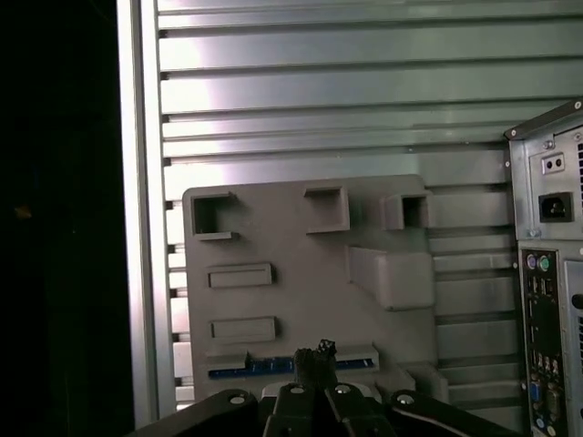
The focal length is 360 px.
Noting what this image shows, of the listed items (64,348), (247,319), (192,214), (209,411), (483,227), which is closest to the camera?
(209,411)

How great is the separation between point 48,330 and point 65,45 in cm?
90.1

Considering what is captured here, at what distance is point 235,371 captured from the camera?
29.4 centimetres

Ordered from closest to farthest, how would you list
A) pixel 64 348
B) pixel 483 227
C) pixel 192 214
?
pixel 192 214 → pixel 483 227 → pixel 64 348

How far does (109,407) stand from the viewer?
1104mm

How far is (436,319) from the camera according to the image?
33.2 cm

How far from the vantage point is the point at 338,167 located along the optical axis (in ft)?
1.082

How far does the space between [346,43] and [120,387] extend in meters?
1.177

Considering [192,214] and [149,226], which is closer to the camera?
[192,214]

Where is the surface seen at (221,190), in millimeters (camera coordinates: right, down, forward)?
(-54, -26, 285)

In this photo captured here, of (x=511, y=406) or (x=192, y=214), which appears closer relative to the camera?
(x=192, y=214)

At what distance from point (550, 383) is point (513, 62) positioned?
287 mm

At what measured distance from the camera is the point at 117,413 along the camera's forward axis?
1.104m

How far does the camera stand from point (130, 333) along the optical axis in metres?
0.325

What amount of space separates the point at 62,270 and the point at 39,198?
9.47 inches

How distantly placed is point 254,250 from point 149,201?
10.6cm

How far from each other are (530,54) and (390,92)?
141mm

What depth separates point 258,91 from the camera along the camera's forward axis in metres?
0.331

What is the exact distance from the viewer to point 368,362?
0.972 ft

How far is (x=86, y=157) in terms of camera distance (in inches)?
44.30

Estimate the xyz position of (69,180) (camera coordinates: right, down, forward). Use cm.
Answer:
(-69.2, -13.4, 112.3)

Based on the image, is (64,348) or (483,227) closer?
(483,227)

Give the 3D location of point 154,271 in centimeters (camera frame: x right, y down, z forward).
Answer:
(-12.3, 4.4, 32.5)
